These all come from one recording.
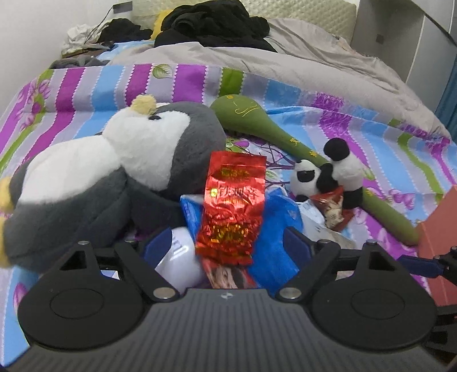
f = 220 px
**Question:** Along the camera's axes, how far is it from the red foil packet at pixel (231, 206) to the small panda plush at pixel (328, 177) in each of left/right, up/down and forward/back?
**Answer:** right: 13 centimeters, then up: 2 centimeters, then forward: 9 centimeters

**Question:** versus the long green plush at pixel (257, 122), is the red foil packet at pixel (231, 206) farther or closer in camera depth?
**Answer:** closer

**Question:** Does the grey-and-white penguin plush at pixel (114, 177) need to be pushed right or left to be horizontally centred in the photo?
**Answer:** right

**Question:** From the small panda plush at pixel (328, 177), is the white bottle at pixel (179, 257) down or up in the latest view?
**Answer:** down

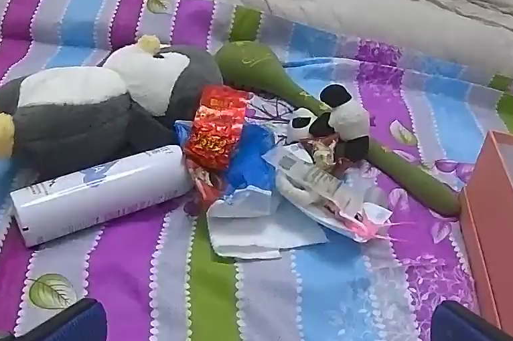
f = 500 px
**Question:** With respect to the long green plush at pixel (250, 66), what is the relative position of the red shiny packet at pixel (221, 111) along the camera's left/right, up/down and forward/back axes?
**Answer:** left: 3 centimeters, then down: 10 centimeters, then back: 18 centimeters

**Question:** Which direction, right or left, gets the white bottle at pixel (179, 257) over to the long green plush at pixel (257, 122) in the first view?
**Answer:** right

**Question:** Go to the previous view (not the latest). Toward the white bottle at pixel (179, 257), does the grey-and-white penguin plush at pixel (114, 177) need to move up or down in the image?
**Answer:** down

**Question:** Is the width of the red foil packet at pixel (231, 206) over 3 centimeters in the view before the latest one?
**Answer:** yes

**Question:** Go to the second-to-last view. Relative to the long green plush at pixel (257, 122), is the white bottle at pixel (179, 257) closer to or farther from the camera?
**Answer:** closer

